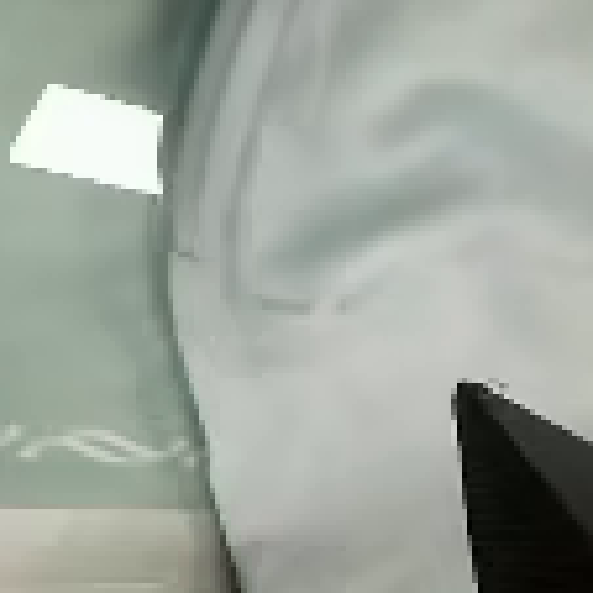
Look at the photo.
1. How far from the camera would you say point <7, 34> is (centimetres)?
roughly 18.1 cm
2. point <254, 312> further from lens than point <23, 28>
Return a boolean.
true
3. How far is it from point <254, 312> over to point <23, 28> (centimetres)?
roughly 8.1 cm
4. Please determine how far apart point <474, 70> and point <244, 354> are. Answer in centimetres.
roughly 7.5 cm
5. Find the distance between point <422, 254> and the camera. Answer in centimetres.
roughly 24.4 cm
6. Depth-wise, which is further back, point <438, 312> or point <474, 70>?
point <438, 312>
